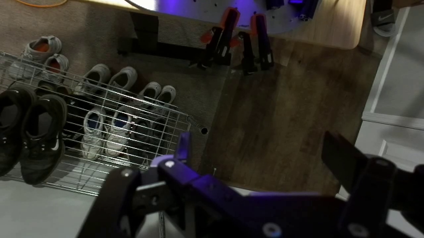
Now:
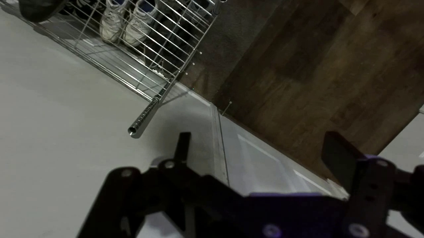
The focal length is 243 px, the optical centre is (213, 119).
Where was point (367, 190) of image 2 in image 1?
on the gripper
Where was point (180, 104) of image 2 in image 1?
hidden
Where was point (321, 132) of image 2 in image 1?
[297, 163]
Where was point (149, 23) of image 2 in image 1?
[125, 134]
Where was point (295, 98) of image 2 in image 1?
[266, 144]
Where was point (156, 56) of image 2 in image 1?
[139, 158]
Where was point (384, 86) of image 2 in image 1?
[329, 109]
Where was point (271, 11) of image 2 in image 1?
[221, 85]
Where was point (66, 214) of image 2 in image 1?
out of view
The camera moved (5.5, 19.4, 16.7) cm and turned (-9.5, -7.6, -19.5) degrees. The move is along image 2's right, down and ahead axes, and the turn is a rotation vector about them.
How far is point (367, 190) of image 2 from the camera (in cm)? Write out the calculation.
In image 1: it moves with the camera, so can't triangulate
Estimated depth ≈ 9.0 cm
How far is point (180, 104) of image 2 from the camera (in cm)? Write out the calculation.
In image 1: hidden, so can't triangulate
Estimated depth ≈ 119.8 cm
